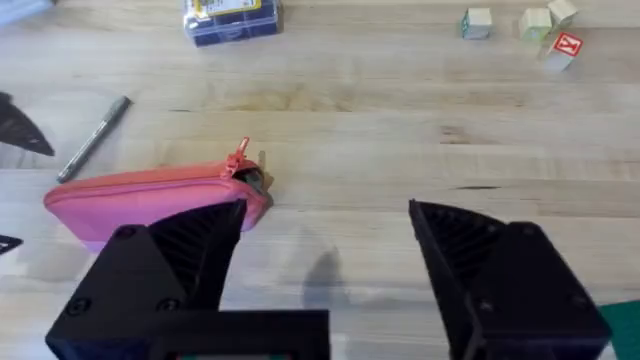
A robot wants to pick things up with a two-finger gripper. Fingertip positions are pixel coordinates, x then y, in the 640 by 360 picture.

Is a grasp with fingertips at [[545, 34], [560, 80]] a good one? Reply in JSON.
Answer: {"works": false, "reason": "blocked"}

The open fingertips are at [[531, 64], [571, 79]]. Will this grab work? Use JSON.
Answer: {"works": false, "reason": "slips"}

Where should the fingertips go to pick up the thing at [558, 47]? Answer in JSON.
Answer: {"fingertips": [[540, 46], [576, 65]]}

